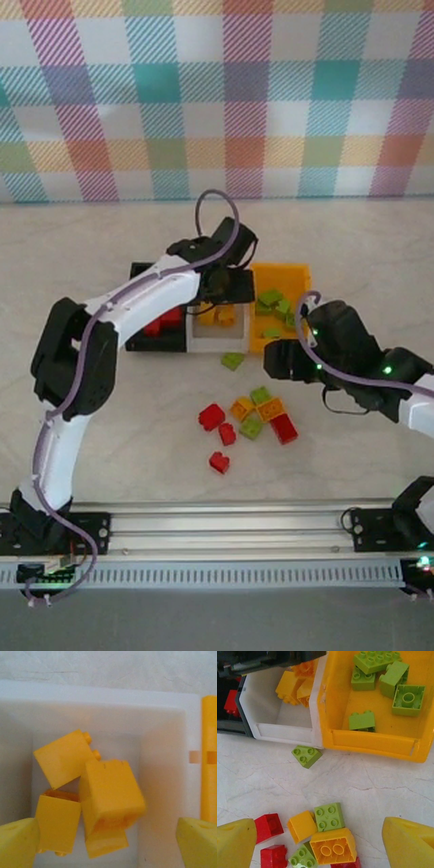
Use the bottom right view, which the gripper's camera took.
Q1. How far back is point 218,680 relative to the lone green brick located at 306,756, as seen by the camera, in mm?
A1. Approximately 64 mm.

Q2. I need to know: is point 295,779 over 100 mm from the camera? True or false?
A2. true

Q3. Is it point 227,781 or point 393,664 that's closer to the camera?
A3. Going with point 393,664.

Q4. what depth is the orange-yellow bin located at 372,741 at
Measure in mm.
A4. 206 mm or so.

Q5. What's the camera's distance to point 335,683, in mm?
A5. Close to 210 mm.

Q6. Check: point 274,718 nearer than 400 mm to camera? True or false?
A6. true

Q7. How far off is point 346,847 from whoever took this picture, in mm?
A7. Approximately 208 mm.

